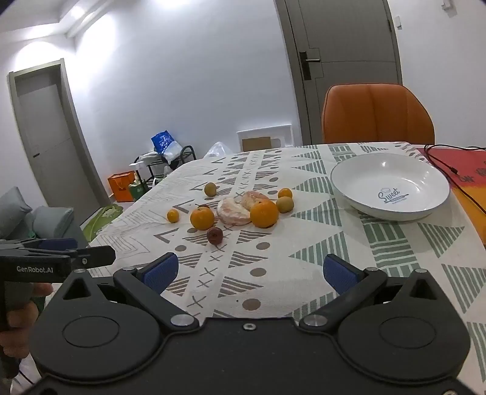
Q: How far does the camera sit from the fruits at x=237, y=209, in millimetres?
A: 366 millimetres
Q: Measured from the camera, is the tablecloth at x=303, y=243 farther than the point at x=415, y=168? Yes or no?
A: no
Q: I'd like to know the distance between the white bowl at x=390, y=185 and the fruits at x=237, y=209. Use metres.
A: 0.272 metres
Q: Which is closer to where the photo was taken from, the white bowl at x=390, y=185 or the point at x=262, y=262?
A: the point at x=262, y=262
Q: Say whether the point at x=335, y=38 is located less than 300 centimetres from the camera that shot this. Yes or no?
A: yes
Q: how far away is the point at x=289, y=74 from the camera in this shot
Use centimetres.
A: 152.2 centimetres
